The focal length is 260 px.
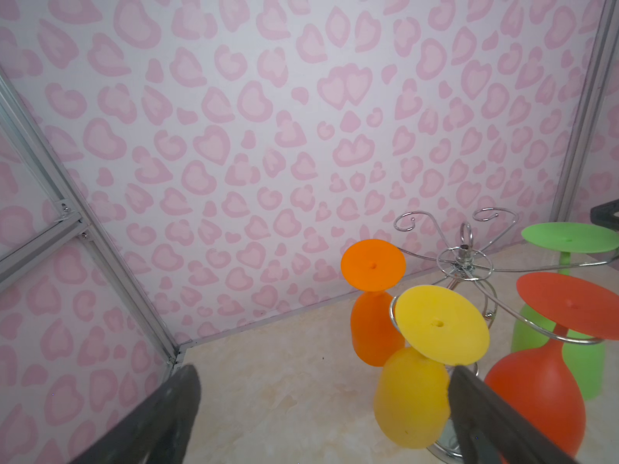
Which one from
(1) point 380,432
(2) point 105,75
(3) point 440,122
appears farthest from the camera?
(3) point 440,122

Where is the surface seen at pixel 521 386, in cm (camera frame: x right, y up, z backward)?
(19.3, -13.2, -22.7)

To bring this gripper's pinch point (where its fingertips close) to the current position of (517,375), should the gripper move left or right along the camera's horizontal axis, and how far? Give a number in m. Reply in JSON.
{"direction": "right", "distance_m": 0.191}

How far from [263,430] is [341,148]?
57.2 centimetres

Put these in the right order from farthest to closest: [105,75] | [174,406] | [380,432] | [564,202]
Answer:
[564,202], [105,75], [380,432], [174,406]

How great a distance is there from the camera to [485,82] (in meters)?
0.584

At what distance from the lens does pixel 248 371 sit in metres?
0.618

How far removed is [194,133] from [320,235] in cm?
36.0

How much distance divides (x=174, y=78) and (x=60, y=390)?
0.553m

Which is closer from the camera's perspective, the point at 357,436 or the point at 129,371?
the point at 357,436

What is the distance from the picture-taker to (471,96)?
593 mm

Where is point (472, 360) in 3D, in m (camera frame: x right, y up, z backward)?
(0.123, -0.090, -0.189)

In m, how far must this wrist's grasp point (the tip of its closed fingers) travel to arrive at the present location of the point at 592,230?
0.342

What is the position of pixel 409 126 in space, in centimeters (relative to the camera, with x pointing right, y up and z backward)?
(23.8, 23.3, -60.3)

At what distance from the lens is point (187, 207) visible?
1.990 ft

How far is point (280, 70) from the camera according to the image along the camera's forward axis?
52.5 centimetres

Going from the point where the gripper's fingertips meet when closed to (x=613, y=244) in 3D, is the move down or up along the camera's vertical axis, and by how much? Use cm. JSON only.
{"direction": "up", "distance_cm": 4.0}

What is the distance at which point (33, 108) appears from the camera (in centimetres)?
49.0

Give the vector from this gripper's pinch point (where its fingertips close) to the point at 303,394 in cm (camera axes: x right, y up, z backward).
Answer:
(-1.5, -26.6, -44.7)

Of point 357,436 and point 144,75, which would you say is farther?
point 144,75

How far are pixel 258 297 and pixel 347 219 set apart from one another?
32.0 centimetres

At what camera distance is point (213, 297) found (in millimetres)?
713

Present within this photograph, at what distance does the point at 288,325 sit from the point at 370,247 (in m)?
0.459

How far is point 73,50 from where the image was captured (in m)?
0.466

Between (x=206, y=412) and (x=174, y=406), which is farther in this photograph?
(x=206, y=412)

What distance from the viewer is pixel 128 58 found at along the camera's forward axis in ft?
1.585

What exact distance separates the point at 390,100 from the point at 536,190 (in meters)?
0.522
